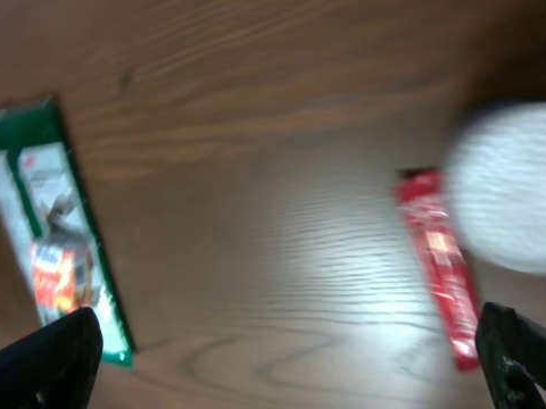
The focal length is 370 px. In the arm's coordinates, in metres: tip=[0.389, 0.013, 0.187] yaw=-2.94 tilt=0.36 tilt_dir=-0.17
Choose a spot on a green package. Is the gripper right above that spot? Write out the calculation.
Green package: pixel (29, 164)
Where the gripper would land: (373, 176)
Error right in the picture: about -0.343 m
Error up in the picture: about -0.012 m (measured in the arm's xy plane; from this camera angle, the point appears above the landing spot)
Picture right, in the arm's axes = (cos(yaw), sin(yaw)) = (cos(-2.94), sin(-2.94)) = (-0.980, -0.200)
Picture up, in the arm's axes = (-sin(yaw), cos(yaw)) = (0.200, -0.980)
Move = error right * picture right + error up * picture up = -0.343 * (-0.980, -0.200) + (-0.012) * (0.200, -0.980) = (0.334, 0.080) m
Target = tip + move = (0.389, 0.013) + (0.334, 0.080) = (0.723, 0.093) m
Length of the move = sqrt(0.334^2 + 0.080^2) = 0.343 m
Lined up (within 0.02 m)? 0.343 >= 0.02, so no
